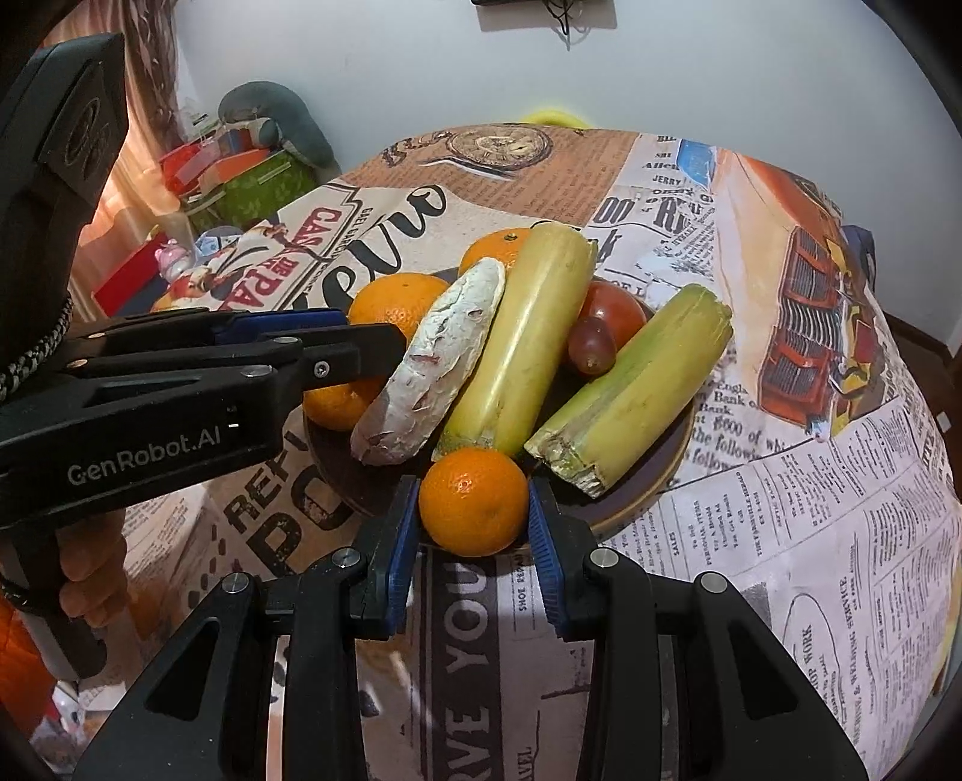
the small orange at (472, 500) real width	3 cm
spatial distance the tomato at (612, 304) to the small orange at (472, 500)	11 cm
